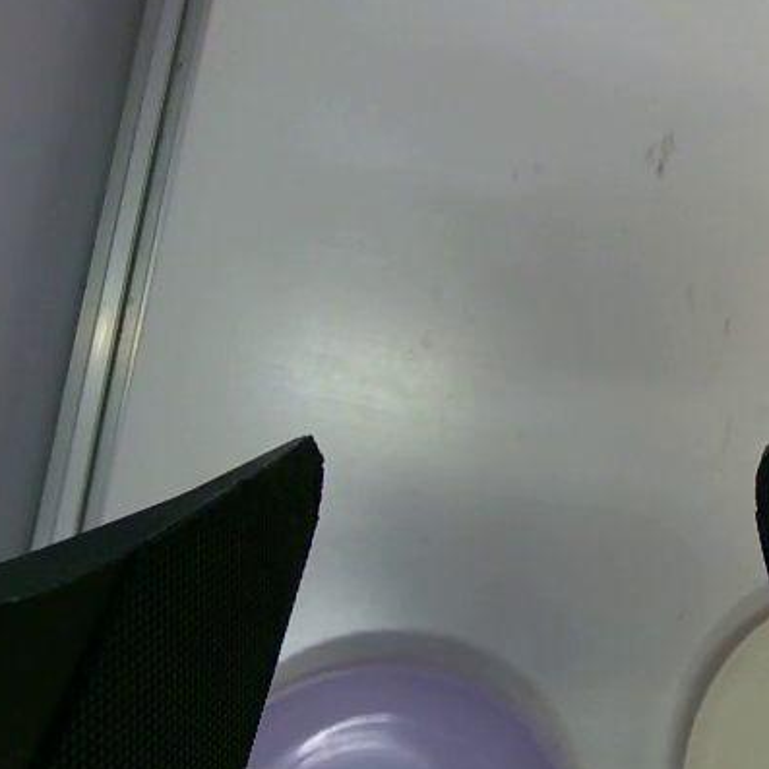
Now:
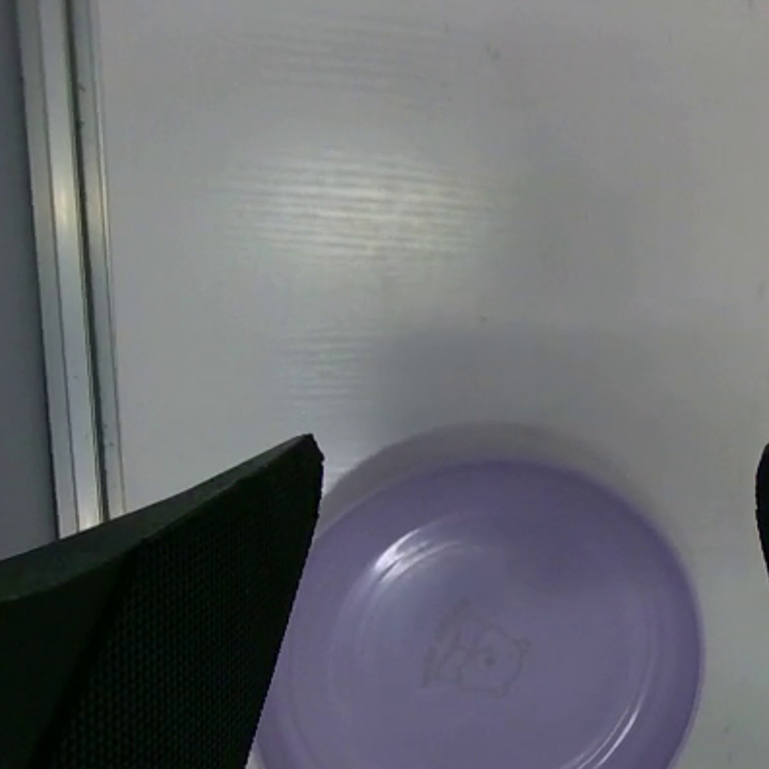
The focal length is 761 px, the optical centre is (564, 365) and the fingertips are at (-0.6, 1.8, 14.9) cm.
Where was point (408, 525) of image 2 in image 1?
[335, 716]
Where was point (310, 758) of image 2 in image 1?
out of view
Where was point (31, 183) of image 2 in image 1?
[79, 319]
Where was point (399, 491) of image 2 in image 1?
[334, 681]
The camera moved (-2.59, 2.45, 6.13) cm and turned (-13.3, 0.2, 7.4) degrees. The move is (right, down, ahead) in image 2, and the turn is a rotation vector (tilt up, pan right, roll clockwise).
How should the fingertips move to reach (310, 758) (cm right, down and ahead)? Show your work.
Same point in image 1: out of view, so can't triangulate
Depth ≈ 32.7 cm
Right of the camera ≈ -11.0 cm
Down from the camera ≈ 17.1 cm
Offset = (right, down, depth) − fingertips = (-11.0, 17.1, 32.7) − (-0.6, 1.8, 14.9) = (-10.4, 15.3, 17.8) cm
Would the fingertips close on that exact spot? no
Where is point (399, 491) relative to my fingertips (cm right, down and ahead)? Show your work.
Same point in image 1: (334, 681)
Lens distortion: small, but the parallax is too slight for a reliable depth
Depth ≈ 32.5 cm
Right of the camera = (x − centre x) × depth / focal length = (399 − 564) × 32.5 / 761 = -7.0 cm
Down from the camera = (y − centre y) × depth / focal length = (491 − 365) × 32.5 / 761 = 5.4 cm
Offset = (right, down, depth) − fingertips = (-7.0, 5.4, 32.5) − (-0.6, 1.8, 14.9) = (-6.4, 3.6, 17.6) cm
Would the fingertips close on that exact spot? no
